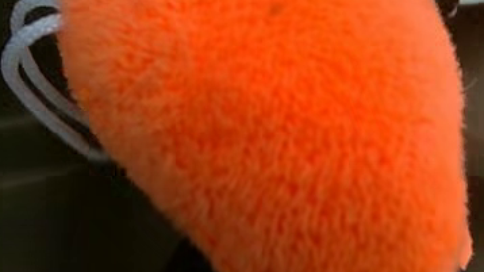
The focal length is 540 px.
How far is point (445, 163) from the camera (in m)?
0.060
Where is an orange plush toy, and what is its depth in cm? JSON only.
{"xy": [257, 53], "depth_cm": 5.8}
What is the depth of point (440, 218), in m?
0.056
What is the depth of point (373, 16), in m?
0.065
